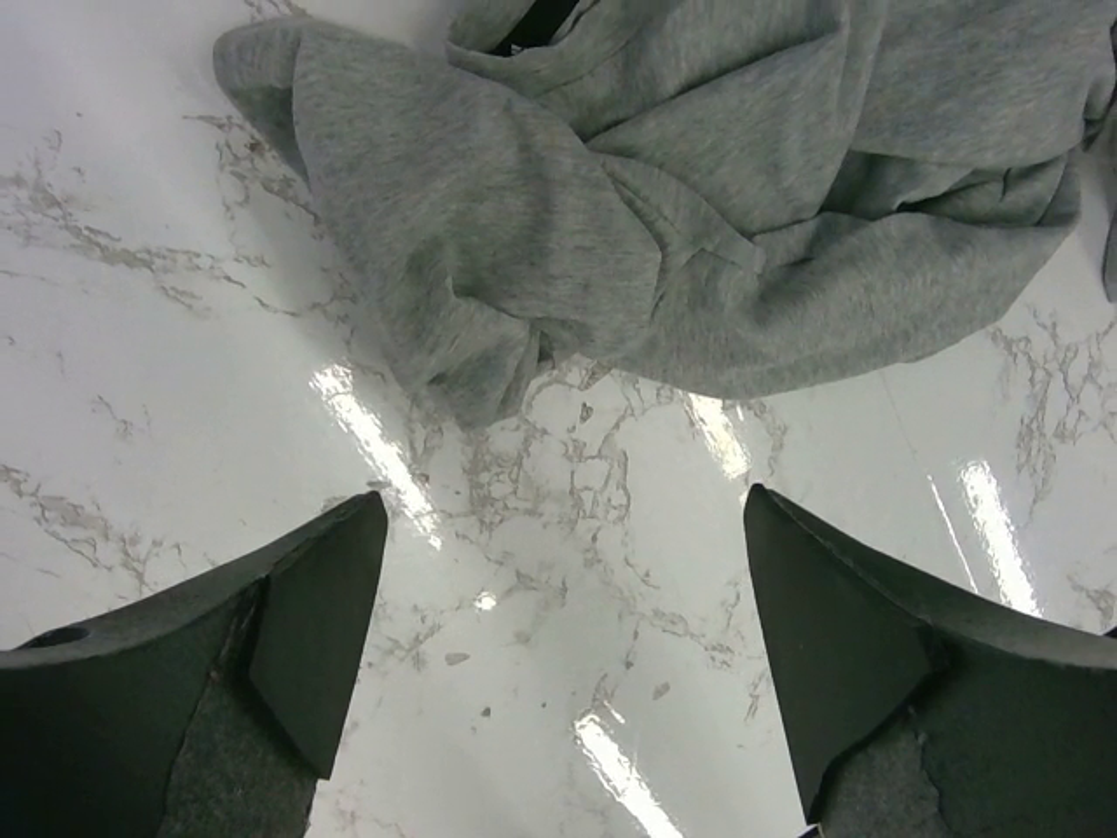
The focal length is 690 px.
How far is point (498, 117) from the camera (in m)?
0.223
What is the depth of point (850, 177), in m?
0.274
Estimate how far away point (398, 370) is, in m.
0.258
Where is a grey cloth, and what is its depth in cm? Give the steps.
Pixel: (735, 199)
Endpoints: (328, 228), (1073, 151)
Size in the image = √((1073 - 328)² + (228 - 151)²) = 749 px
True size ≈ 27.8 cm
Distance from the camera = focal length × true size / size in the image = 690 × 27.8 / 749 = 25.6 cm
